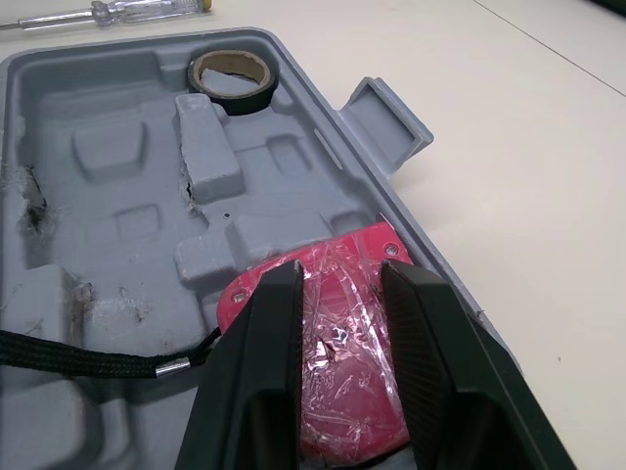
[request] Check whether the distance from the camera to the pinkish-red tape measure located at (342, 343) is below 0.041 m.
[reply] No.
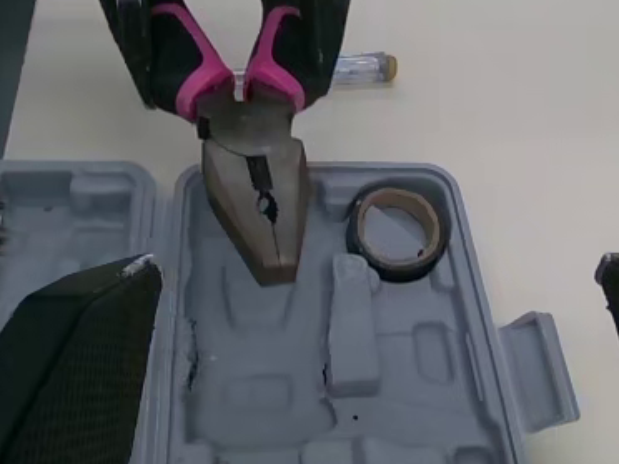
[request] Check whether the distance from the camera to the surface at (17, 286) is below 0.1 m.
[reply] No.
